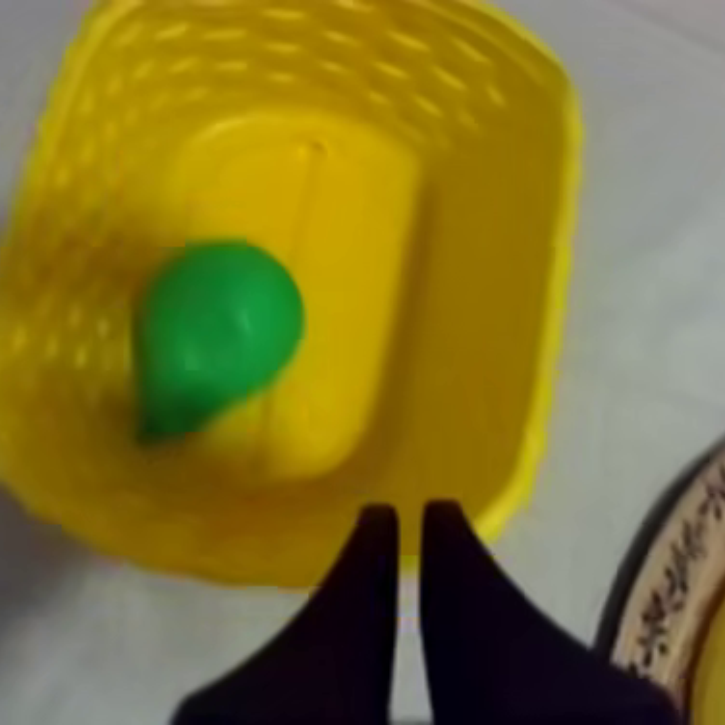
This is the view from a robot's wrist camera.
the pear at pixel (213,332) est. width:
70 mm
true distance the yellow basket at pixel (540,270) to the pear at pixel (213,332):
126 mm
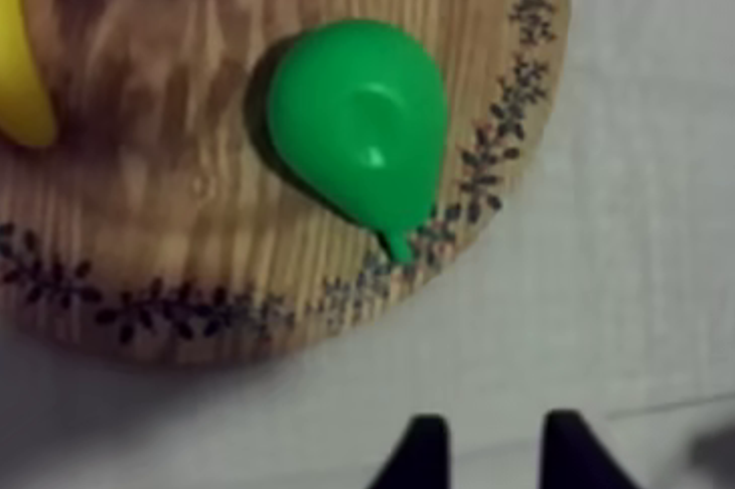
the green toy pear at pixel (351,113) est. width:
76 mm
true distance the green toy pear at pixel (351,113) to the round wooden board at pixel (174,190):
87 mm
